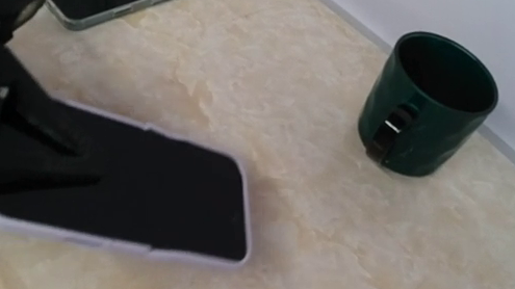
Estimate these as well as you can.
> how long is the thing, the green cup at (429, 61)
4.6 inches
